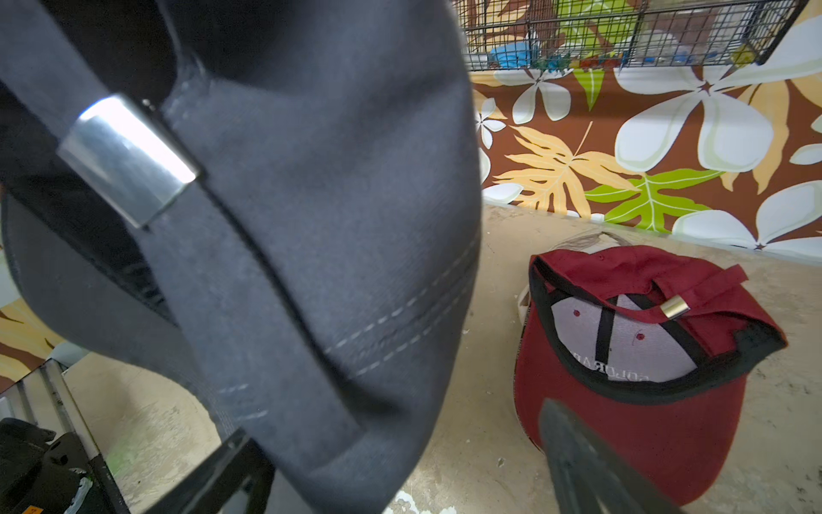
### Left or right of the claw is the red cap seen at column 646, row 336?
Right.

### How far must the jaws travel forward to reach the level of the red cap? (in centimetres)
20.2 cm.

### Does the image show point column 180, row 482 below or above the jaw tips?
Below.

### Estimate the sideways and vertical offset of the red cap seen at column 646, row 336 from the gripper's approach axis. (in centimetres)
Right 27.6 cm and down 14.1 cm.

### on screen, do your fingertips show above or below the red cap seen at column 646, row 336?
Below.

